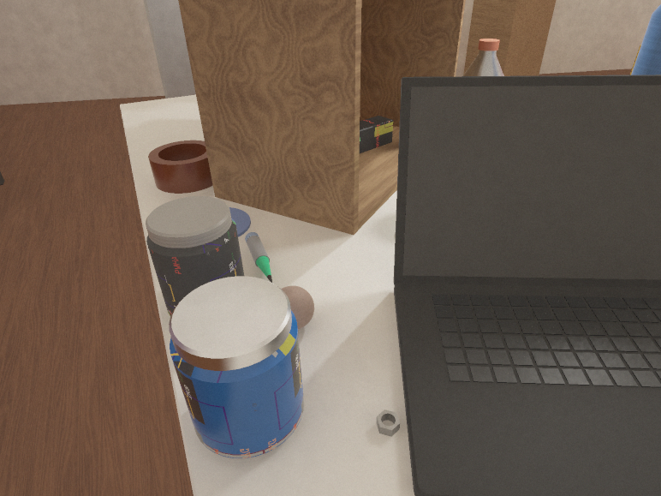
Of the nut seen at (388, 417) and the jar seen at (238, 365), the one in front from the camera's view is the jar.
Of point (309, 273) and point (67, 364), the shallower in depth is point (309, 273).
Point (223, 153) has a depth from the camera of 62 cm.
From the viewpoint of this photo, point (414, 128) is 43 cm away.
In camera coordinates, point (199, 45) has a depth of 55 cm.
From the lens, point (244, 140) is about 59 cm away.
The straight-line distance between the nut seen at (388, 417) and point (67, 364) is 119 cm.
